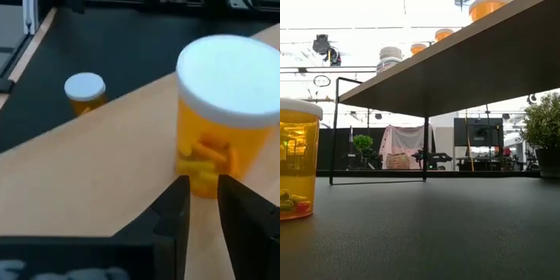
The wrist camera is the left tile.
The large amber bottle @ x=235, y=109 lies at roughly 3 inches from the camera.
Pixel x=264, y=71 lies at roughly 3 inches from the camera.
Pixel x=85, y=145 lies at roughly 6 inches from the camera.
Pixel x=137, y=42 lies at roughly 19 inches from the camera.
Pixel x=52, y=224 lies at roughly 5 inches from the camera.
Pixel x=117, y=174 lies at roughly 5 inches from the camera.
